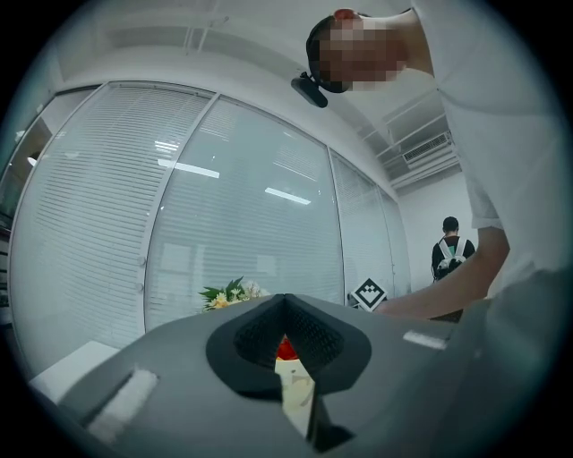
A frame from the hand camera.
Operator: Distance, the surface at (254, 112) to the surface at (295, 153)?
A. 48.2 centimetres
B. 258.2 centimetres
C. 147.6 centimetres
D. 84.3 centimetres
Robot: A.
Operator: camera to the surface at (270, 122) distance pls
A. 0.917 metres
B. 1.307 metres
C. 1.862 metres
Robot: A.
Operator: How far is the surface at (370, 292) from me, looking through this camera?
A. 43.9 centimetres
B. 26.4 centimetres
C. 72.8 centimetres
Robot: B.
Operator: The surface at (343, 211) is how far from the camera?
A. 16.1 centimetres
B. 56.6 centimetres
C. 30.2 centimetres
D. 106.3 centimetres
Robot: D.
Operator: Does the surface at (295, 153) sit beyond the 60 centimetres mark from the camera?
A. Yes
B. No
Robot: A.
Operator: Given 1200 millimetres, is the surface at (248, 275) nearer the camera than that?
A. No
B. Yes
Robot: B.
